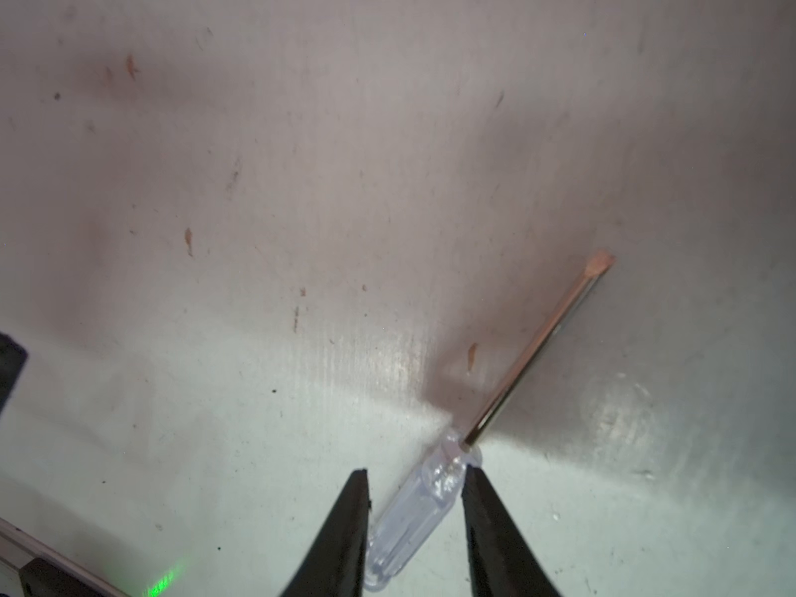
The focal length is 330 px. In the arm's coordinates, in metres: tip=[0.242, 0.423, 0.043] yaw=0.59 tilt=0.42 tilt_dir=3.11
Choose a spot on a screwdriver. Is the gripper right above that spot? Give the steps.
Screwdriver: at (428, 494)
Going straight down, the gripper lands at: (435, 425)
Gap right in the image: about -0.001 m
Gap up in the image: about -0.023 m
Image right, in the arm's axes = (cos(yaw), sin(yaw)) = (cos(0.59), sin(0.59)) = (0.831, 0.556)
Image up, in the arm's axes = (-sin(yaw), cos(yaw)) = (-0.556, 0.831)
Move = gap right * image right + gap up * image up = -0.001 * (0.831, 0.556) + (-0.023) * (-0.556, 0.831) = (0.012, -0.020) m
Goal = tip + move = (0.242, 0.423) + (0.012, -0.020) = (0.254, 0.403) m
Distance to move = sqrt(0.012^2 + (-0.020)^2) = 0.023 m
Lined up (within 0.02 m)? 0.023 >= 0.02, so no
